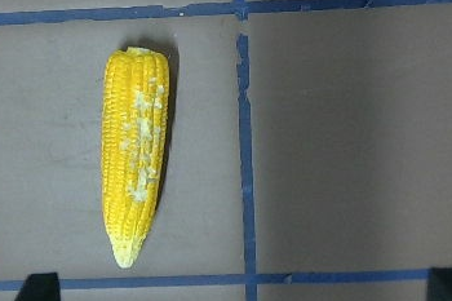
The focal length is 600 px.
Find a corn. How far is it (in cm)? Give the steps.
Pixel: (134, 96)
Edges: (127, 266), (138, 48)
Apparent size = sqrt((138 - 127)**2 + (266 - 48)**2) = 218 px
True size ~ 18.0 cm
Depth = focal length * true size / apparent size = 600 * 18.0 / 218 = 49.5 cm
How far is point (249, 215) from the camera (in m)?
0.51
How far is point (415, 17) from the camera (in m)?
0.48
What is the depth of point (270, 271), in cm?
51.9
